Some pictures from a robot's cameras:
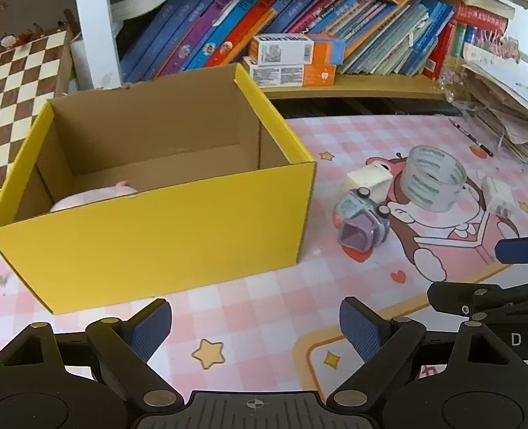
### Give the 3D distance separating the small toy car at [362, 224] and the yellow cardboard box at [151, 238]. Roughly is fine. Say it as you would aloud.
nineteen centimetres

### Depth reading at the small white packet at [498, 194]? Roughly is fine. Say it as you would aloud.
thirty-six centimetres

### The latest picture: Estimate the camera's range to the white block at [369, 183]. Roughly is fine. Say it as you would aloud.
thirty-three centimetres

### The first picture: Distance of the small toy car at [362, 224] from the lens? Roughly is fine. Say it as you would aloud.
twenty-nine centimetres

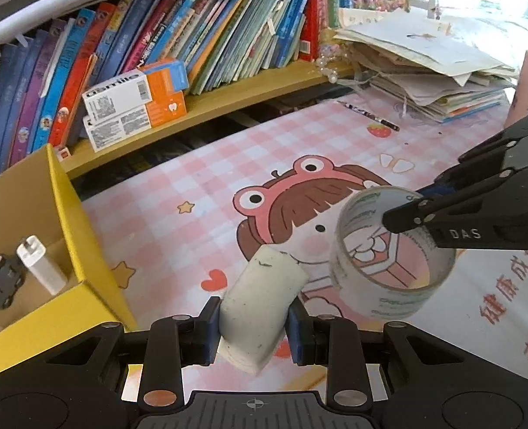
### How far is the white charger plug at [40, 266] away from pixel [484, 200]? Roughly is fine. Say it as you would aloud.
thirty-five centimetres

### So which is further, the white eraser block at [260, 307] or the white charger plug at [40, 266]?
the white charger plug

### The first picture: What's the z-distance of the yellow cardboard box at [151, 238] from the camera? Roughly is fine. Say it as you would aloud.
twenty-two centimetres

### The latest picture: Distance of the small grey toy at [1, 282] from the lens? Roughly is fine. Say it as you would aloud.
twenty-six centimetres

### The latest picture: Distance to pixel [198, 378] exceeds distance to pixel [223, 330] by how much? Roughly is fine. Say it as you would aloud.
ten centimetres

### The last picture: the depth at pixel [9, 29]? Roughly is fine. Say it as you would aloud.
twenty-two centimetres

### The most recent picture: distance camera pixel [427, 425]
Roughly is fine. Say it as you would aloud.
five centimetres

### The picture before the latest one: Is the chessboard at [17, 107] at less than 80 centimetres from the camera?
yes

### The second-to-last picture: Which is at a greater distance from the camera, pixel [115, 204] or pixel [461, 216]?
pixel [461, 216]

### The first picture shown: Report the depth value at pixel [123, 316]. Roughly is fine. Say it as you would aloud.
twenty-five centimetres

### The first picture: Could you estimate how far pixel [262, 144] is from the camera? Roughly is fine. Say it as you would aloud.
thirty-one centimetres

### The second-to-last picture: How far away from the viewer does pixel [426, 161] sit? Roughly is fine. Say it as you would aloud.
forty centimetres

